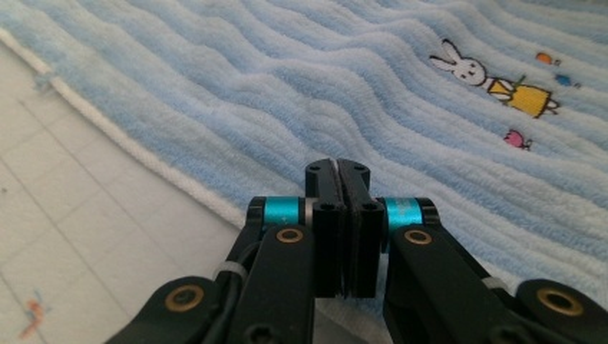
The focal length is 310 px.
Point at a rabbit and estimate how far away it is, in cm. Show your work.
Pixel: (524, 96)
Edge pixels: (449, 59), (555, 110)
Size in pixels = √((555 - 449)² + (110 - 59)²) = 118 px
Actual size ≈ 5.5 cm
Distance from the camera = focal length × actual size / size in pixels = 310 × 5.5 / 118 = 14.4 cm
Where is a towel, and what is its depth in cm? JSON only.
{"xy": [446, 91], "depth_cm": 15.1}
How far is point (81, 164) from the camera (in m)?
0.127
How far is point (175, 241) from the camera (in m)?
0.109
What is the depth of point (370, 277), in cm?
8.0
